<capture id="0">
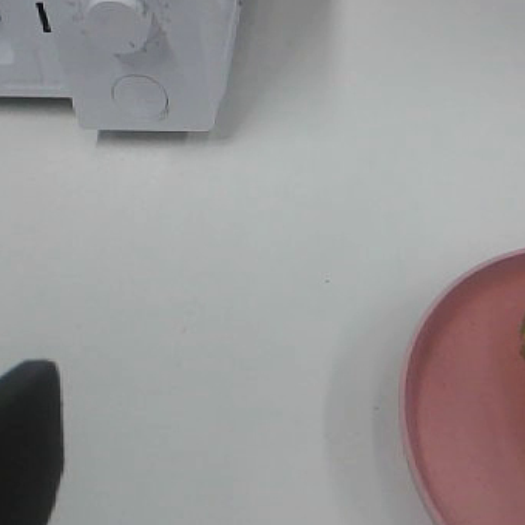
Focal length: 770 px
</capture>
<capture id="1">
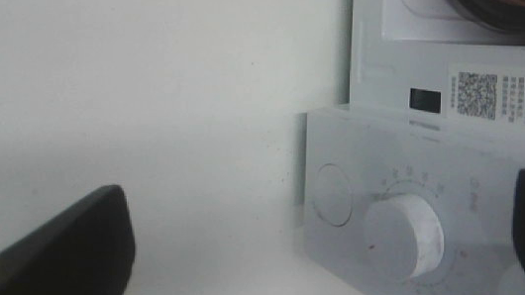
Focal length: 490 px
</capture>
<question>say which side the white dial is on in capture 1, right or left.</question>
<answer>right</answer>
